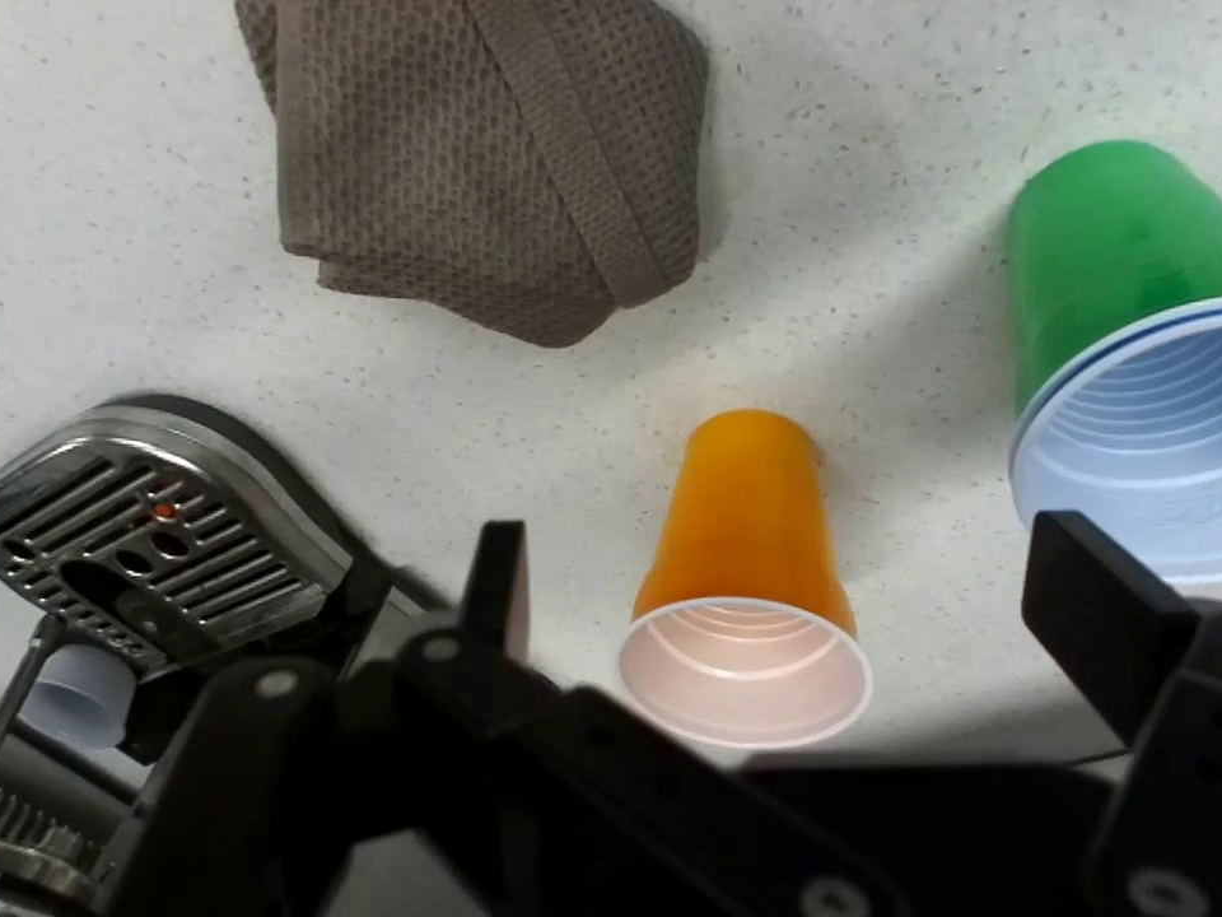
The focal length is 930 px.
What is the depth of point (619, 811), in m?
0.083
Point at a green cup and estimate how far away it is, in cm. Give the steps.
Location: (1213, 390)
Edges: (1206, 188), (1211, 580)
Apparent size = √((1211 - 1206)² + (580 - 188)²) = 392 px
Actual size ≈ 11.1 cm
Depth = focal length · actual size / apparent size = 930 · 11.1 / 392 = 26.3 cm
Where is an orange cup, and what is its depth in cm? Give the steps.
Location: (744, 670)
Edges: (688, 443), (764, 747)
Apparent size = √((764 - 688)² + (747 - 443)²) = 313 px
Actual size ≈ 12.6 cm
Depth = focal length · actual size / apparent size = 930 · 12.6 / 313 = 37.4 cm
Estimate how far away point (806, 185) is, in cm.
32.9
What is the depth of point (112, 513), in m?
0.441
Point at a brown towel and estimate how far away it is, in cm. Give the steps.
Location: (489, 119)
Edges: (279, 173), (695, 173)
Apparent size = 695 - 279 = 416 px
Actual size ≈ 13.0 cm
Depth = focal length · actual size / apparent size = 930 · 13.0 / 416 = 29.1 cm
